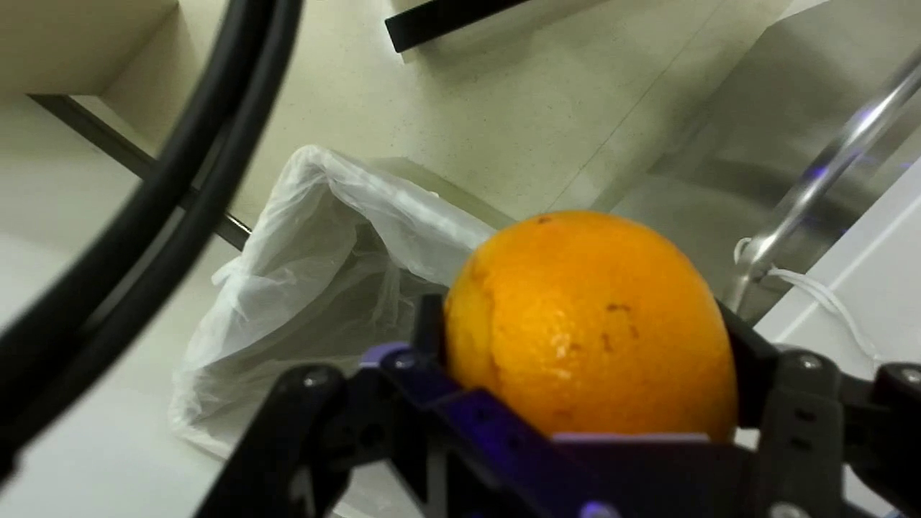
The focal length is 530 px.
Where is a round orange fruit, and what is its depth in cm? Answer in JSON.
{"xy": [586, 329], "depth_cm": 11.8}
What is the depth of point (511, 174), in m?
1.279
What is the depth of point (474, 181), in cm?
128.2
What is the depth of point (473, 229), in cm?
61.8
